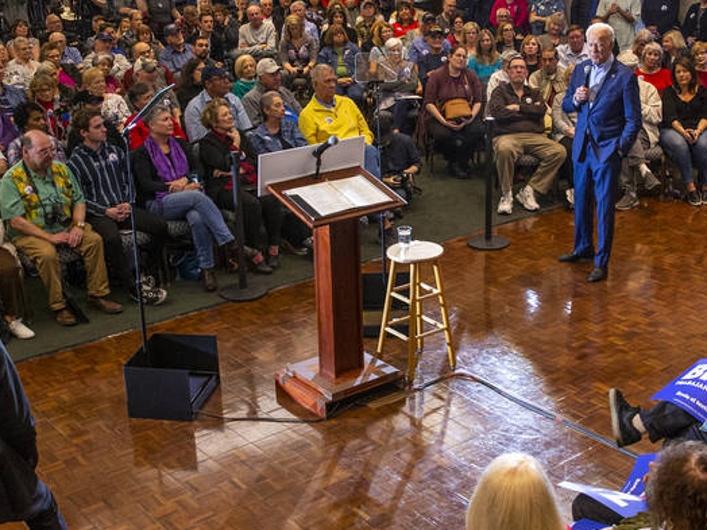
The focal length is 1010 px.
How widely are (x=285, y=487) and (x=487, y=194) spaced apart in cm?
327

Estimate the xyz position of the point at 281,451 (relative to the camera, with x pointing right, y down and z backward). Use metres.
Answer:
(-0.31, 0.82, -4.50)

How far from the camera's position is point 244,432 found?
4.68 meters

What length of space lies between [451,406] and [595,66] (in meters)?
2.49

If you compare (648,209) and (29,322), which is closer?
(29,322)

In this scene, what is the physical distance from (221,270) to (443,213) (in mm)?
1915

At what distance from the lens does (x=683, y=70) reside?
8.05 meters

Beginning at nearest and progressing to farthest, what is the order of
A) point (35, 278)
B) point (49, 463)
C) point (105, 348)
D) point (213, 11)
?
point (49, 463)
point (105, 348)
point (35, 278)
point (213, 11)

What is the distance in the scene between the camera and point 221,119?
21.7ft

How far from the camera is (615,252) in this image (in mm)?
6862

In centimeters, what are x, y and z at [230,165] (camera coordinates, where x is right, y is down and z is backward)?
(-80, -65, -673)

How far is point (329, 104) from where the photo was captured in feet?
23.1

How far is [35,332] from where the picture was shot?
5.88 metres

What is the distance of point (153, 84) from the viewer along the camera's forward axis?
7.34 m

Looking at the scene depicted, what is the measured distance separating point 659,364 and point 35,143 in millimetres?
3602

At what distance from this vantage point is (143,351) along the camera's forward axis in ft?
16.3

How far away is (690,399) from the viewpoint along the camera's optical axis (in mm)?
3039

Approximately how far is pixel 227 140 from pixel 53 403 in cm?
232

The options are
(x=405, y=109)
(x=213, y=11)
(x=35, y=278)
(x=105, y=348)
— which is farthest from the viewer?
(x=213, y=11)

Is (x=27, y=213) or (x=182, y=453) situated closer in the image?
(x=182, y=453)

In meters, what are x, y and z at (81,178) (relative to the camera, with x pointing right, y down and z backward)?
(-1.60, -0.52, -6.22)

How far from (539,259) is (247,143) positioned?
213 cm

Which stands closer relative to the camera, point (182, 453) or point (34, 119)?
point (182, 453)
